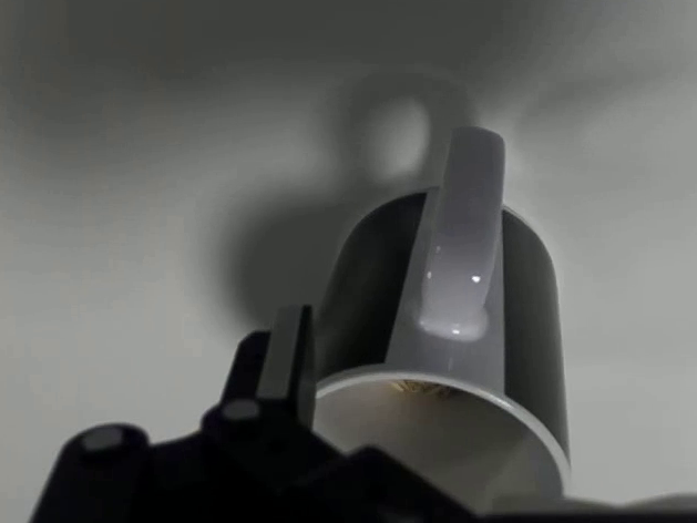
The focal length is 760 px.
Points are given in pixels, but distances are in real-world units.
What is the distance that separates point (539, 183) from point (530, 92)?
3.5 cm

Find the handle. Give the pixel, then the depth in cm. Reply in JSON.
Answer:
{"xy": [469, 232], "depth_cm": 19.5}

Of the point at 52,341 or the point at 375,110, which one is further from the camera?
the point at 52,341

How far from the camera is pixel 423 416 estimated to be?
0.301 m

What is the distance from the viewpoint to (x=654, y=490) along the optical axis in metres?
0.346

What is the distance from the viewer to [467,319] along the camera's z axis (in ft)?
0.669

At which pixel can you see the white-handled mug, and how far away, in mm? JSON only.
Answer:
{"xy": [444, 352], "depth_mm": 203}

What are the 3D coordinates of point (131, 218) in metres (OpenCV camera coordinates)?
(-0.091, -0.018, 0.319)

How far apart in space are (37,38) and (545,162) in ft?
0.628

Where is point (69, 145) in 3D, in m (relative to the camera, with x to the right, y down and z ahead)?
(-0.111, -0.046, 0.304)

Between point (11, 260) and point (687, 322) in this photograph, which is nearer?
point (687, 322)

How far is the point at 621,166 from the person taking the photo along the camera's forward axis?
26.2 cm

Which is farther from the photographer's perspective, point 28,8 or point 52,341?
point 52,341

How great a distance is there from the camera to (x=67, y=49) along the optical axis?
0.922 feet

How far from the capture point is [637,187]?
26.5cm

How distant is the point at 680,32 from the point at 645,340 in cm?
12.4

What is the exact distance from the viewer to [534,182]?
272mm

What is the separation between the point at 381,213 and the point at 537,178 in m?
0.058

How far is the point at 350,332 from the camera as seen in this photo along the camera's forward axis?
220mm
